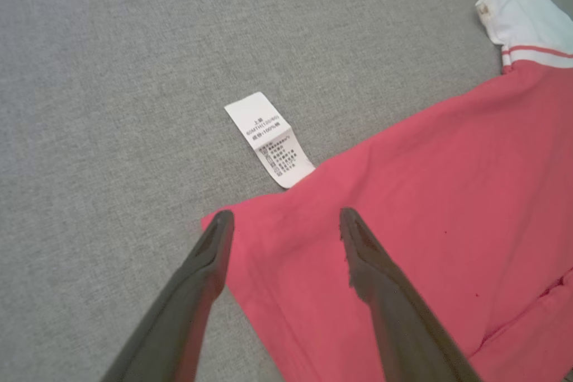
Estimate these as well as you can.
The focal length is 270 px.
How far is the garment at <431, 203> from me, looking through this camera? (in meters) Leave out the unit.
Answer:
0.174
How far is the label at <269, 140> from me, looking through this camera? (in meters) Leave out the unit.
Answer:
0.157
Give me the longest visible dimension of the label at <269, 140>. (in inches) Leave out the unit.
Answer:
2.3
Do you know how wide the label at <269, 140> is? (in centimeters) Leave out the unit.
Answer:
2.6
